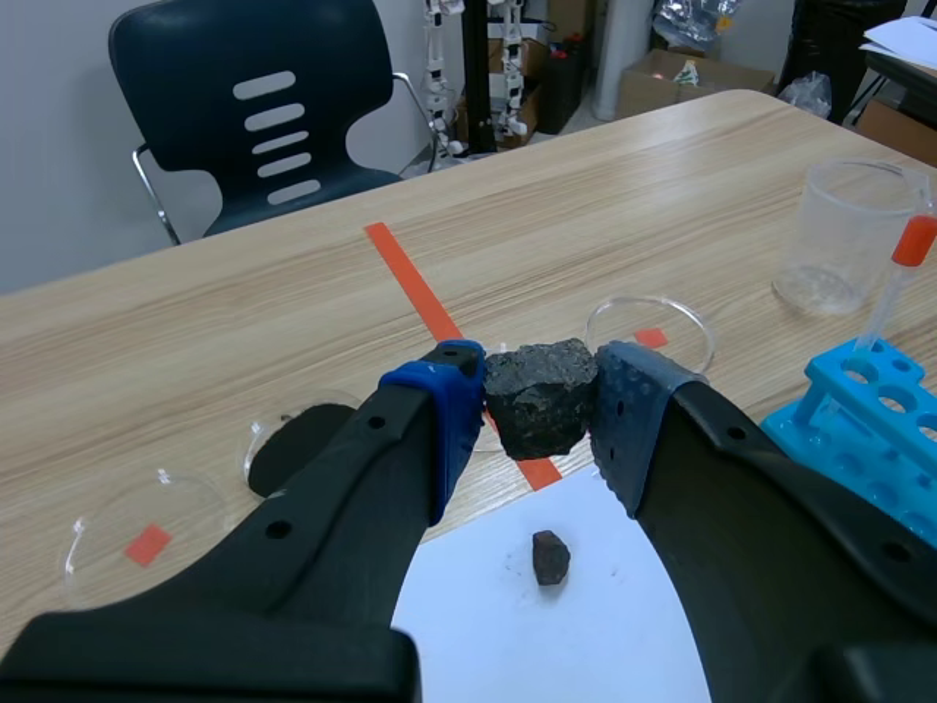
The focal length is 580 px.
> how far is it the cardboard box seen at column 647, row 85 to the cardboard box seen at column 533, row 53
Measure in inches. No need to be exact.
~18 in.
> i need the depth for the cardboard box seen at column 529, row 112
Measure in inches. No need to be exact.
~91 in.
